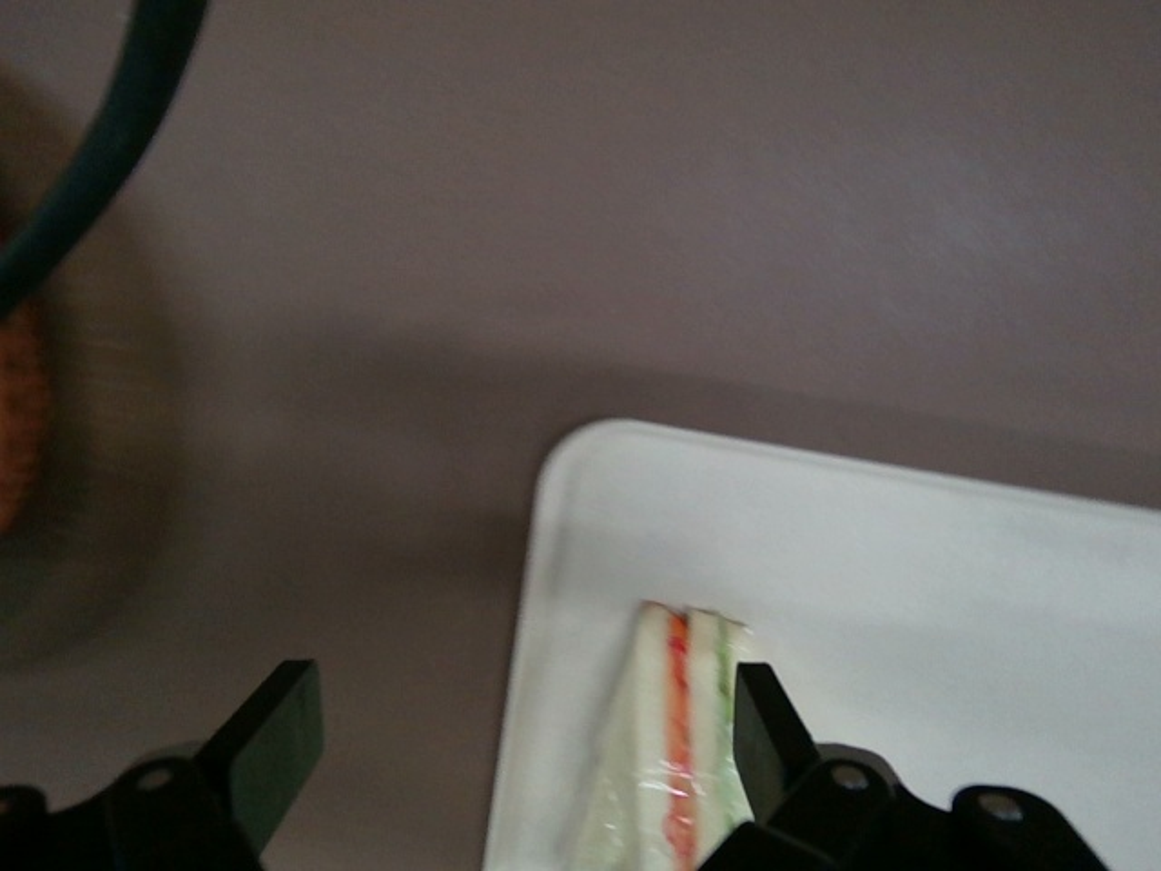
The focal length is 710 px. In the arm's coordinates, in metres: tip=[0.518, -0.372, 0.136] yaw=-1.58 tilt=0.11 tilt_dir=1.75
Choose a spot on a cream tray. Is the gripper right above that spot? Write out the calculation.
Cream tray: pixel (907, 561)
Spot straight below the gripper: (587, 515)
Gap right in the image ≈ 0.128 m
Gap up in the image ≈ -0.018 m
Image right, in the arm's axes = (cos(yaw), sin(yaw)) = (cos(-1.58), sin(-1.58)) = (-0.009, -1.000)
Image up, in the arm's axes = (-sin(yaw), cos(yaw)) = (1.000, -0.009)
Move = gap right × image right + gap up × image up = 0.128 × (-0.009, -1.000) + (-0.018) × (1.000, -0.009) = (-0.019, -0.128) m
Target = tip + move = (0.518, -0.372) + (-0.019, -0.128) = (0.499, -0.500) m
Length of the move = √((-0.019)² + (-0.128)²) = 0.129 m
Lined up (within 0.02 m)? 0.129 ≥ 0.02, so no
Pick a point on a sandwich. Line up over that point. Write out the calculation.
Sandwich: pixel (682, 772)
Spot straight below the gripper: (587, 515)
Gap right in the image ≈ 0.039 m
Gap up in the image ≈ -0.100 m
Image right, in the arm's axes = (cos(yaw), sin(yaw)) = (cos(-1.58), sin(-1.58)) = (-0.009, -1.000)
Image up, in the arm's axes = (-sin(yaw), cos(yaw)) = (1.000, -0.009)
Move = gap right × image right + gap up × image up = 0.039 × (-0.009, -1.000) + (-0.100) × (1.000, -0.009) = (-0.100, -0.038) m
Target = tip + move = (0.518, -0.372) + (-0.100, -0.038) = (0.418, -0.410) m
Length of the move = √((-0.100)² + (-0.038)²) = 0.107 m
Lined up before the move (within 0.02 m)? 0.107 ≥ 0.02, so no
